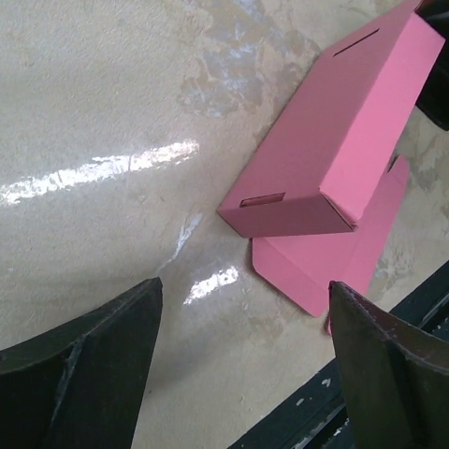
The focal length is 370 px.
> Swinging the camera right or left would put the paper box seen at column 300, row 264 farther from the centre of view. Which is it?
left
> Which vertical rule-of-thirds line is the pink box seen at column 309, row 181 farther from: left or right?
left
